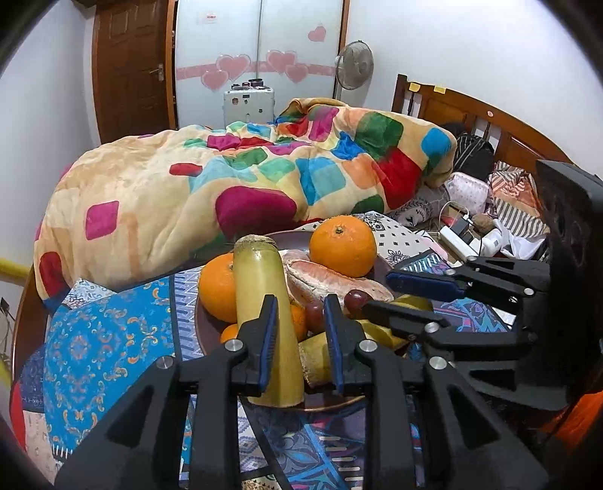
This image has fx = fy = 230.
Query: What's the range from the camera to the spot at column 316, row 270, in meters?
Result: It's about 0.186 meters away.
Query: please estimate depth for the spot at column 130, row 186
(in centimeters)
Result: That's 40.3 centimeters.
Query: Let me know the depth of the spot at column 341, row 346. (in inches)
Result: Its depth is about 3.1 inches.
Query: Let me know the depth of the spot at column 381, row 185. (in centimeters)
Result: The camera is 54.1 centimeters from the spot at column 381, row 185.
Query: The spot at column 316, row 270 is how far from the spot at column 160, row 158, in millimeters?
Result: Roughly 624 millimeters.
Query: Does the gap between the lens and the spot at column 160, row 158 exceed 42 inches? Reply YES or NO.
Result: NO
